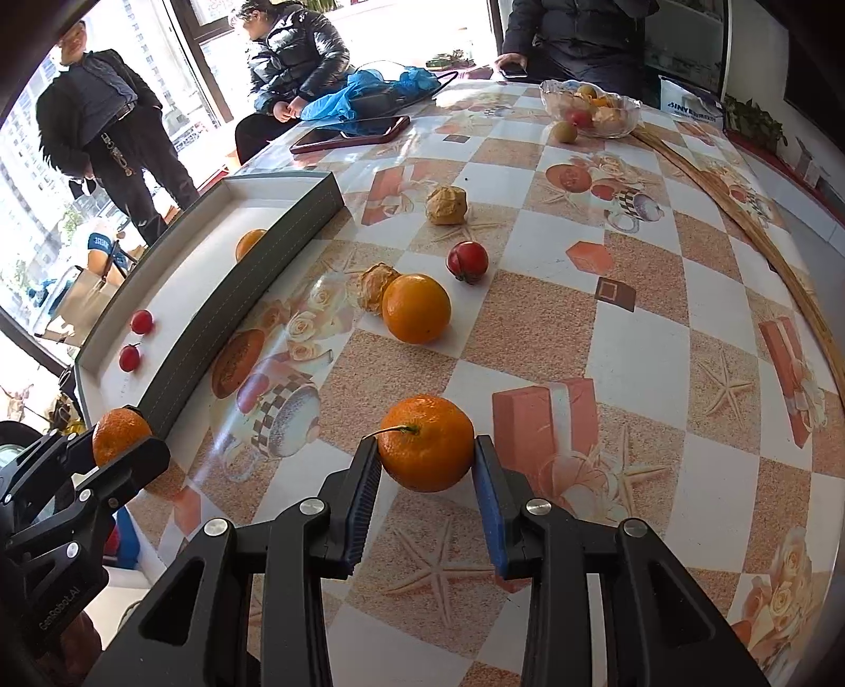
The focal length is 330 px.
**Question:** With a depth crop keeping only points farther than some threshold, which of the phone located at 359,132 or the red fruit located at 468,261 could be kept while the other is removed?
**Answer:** the phone

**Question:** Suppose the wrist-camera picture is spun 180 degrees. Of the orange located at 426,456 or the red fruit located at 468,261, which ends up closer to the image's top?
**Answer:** the orange

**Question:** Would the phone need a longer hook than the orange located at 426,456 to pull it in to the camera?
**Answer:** yes

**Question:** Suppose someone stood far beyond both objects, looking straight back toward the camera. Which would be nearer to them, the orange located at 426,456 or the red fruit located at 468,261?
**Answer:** the red fruit

